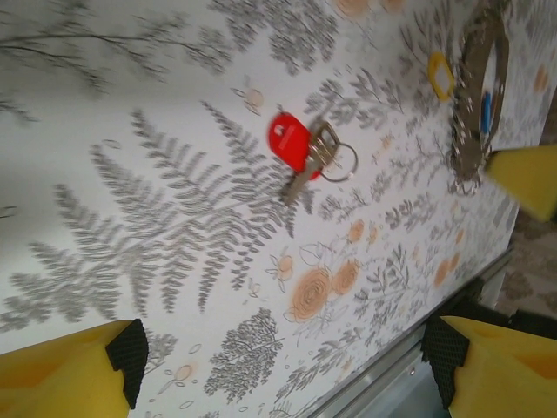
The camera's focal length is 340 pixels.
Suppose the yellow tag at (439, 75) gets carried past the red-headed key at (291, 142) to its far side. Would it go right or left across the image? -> Left.
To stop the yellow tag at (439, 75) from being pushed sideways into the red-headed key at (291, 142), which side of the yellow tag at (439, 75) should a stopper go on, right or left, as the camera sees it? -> Left.
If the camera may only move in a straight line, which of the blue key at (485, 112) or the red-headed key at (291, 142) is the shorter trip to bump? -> The red-headed key.
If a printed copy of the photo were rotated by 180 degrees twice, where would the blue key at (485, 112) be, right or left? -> Right.
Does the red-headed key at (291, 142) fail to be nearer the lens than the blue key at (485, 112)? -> No.
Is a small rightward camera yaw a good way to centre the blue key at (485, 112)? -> Yes.
